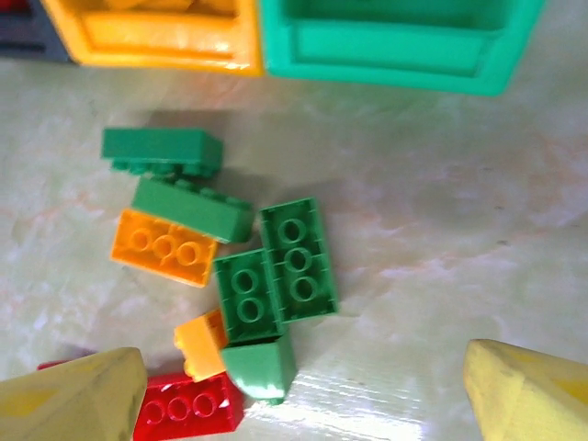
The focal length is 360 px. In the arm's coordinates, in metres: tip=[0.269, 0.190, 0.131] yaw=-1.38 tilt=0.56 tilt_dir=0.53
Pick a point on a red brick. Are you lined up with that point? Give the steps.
Red brick: pixel (188, 404)
Spot straight below the gripper: (341, 304)
Offset right in the picture: about -0.088 m
Offset up in the picture: about -0.056 m
Picture right, in the arm's axes = (cos(yaw), sin(yaw)) = (cos(-1.38), sin(-1.38)) = (0.190, -0.982)
Picture up, in the arm's axes = (-sin(yaw), cos(yaw)) = (0.982, 0.190)
Move = offset right * picture right + offset up * picture up = -0.088 * (0.190, -0.982) + (-0.056) * (0.982, 0.190) = (-0.072, 0.076) m
Target = tip + move = (0.269, 0.190) + (-0.072, 0.076) = (0.197, 0.266) m
Distance to move = sqrt((-0.072)^2 + 0.076^2) = 0.105 m
Lined up (within 0.02 m)? 0.105 >= 0.02, so no
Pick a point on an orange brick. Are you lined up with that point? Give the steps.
Orange brick: pixel (163, 246)
Spot straight below the gripper: (341, 304)
Offset right in the picture: about -0.104 m
Offset up in the picture: about 0.033 m
Picture right, in the arm's axes = (cos(yaw), sin(yaw)) = (cos(-1.38), sin(-1.38)) = (0.190, -0.982)
Picture up, in the arm's axes = (-sin(yaw), cos(yaw)) = (0.982, 0.190)
Move = offset right * picture right + offset up * picture up = -0.104 * (0.190, -0.982) + 0.033 * (0.982, 0.190) = (0.013, 0.108) m
Target = tip + move = (0.269, 0.190) + (0.013, 0.108) = (0.282, 0.298) m
Distance to move = sqrt(0.013^2 + 0.108^2) = 0.109 m
Lined up (within 0.02 m)? 0.109 >= 0.02, so no
